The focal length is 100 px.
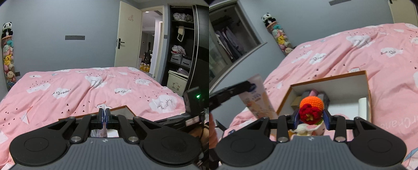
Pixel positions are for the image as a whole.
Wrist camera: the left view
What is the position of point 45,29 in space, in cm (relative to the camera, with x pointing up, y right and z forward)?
(116.3, -119.3, 143.6)

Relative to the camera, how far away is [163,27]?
161.3cm

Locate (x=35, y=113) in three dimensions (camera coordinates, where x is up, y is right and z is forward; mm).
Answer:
(-141, -376, 410)

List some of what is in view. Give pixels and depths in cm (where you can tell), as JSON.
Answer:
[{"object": "pink cloud-print duvet", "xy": [78, 91], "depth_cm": 65.9}, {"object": "white cream tube", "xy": [103, 132]}, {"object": "open door", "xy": [128, 39], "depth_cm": 220.9}]

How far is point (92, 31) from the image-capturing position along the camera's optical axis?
6.174 ft

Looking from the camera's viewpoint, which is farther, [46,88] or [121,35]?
[121,35]

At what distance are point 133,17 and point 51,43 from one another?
2137 mm

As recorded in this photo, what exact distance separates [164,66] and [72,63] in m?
2.066

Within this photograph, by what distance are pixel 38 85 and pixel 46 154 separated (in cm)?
93.0

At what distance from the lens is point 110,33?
2043 mm

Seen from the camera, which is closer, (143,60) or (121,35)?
(121,35)

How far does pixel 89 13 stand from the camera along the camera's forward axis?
65.84 inches

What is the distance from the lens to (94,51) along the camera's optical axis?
208.9 cm

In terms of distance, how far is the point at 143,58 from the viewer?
4.764 metres

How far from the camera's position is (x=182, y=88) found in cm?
159.2

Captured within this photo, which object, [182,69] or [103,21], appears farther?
[103,21]

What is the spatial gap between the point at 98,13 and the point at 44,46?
1.378m

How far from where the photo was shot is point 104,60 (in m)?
2.267
